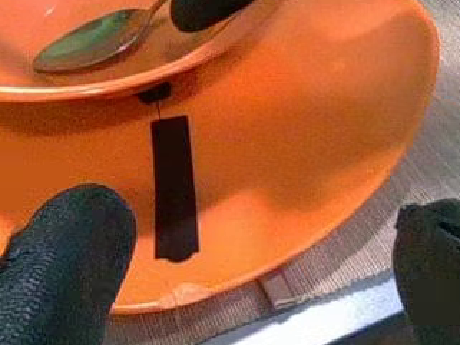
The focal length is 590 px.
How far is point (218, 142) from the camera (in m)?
0.26
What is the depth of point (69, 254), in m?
0.08
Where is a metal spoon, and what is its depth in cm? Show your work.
Pixel: (115, 32)
Opposite edges: (38, 71), (155, 12)
Span in the image = √((155 − 38)² + (71 − 12)²) = 131 px
True span ≈ 6.5 cm
Depth = focal length × true span / span in the image = 590 × 6.5 / 131 = 29.3 cm
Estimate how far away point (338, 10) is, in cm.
29.0
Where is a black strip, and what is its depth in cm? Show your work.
Pixel: (172, 158)
Opposite edges: (155, 190), (193, 189)
Span in the image = √((193 − 155)² + (190 − 189)²) = 38 px
True span ≈ 1.6 cm
Depth = focal length × true span / span in the image = 590 × 1.6 / 38 = 24.8 cm
